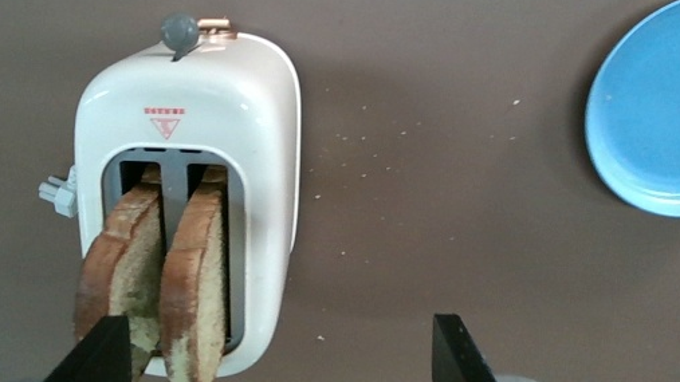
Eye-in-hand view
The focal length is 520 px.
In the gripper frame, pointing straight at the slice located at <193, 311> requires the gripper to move down.
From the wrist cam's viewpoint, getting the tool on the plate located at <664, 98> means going up.
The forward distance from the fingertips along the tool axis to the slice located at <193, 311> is 9.3 centimetres.
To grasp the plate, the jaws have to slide right.
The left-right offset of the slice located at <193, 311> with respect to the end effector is 5.1 centimetres left.
